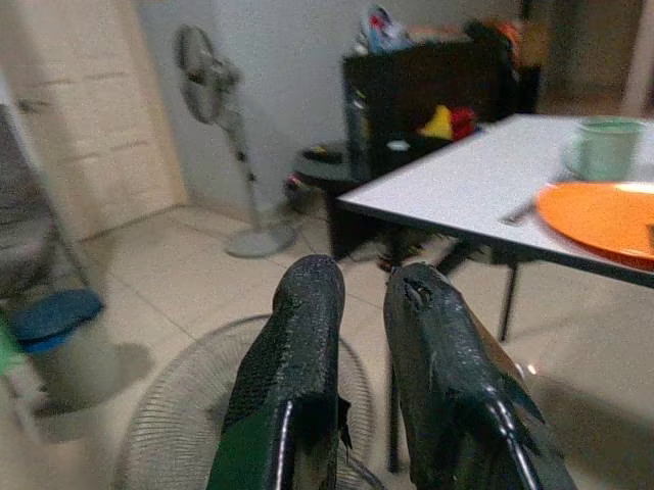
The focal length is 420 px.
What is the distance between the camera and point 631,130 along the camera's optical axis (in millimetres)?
575

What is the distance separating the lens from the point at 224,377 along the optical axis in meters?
0.789

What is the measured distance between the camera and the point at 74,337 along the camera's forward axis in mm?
1072

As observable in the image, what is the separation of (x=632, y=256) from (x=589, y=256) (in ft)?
0.124

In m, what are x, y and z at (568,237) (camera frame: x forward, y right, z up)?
(0.463, 0.267, 0.009)

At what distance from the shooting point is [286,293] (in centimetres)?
7.9

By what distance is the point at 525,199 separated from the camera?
582mm

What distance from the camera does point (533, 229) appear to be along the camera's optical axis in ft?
1.646

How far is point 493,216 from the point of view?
547mm

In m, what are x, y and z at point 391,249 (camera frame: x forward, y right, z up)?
(0.720, 0.107, -0.008)

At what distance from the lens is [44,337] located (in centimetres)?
103.0

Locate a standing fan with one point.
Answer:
[220, 113]
